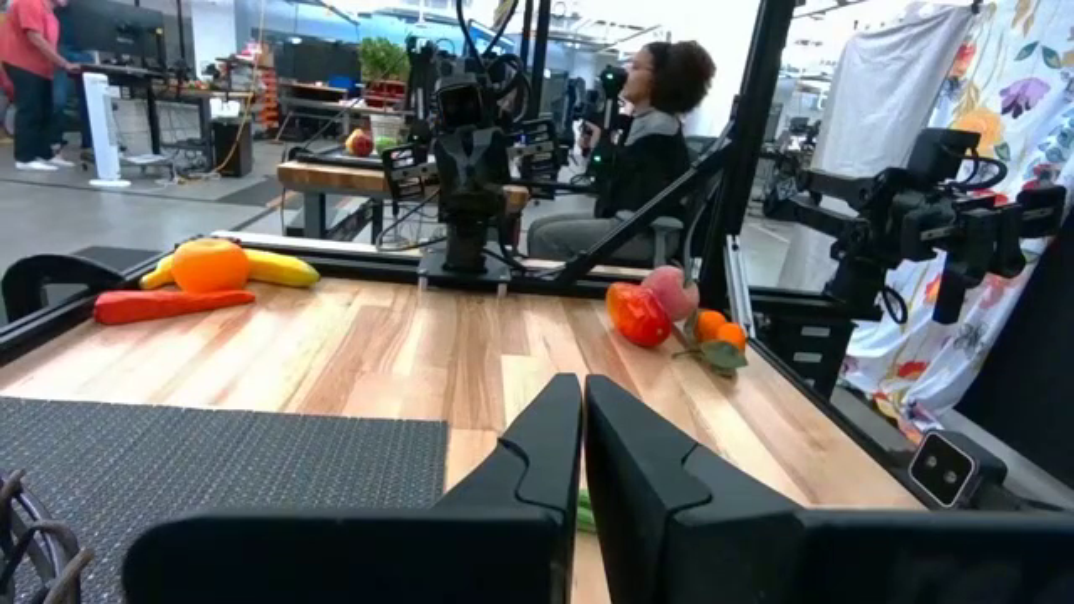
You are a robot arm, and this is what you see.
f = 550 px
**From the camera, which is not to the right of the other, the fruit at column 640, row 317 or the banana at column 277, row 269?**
The banana

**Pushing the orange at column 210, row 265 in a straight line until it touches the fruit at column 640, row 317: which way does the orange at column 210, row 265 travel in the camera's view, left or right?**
Right

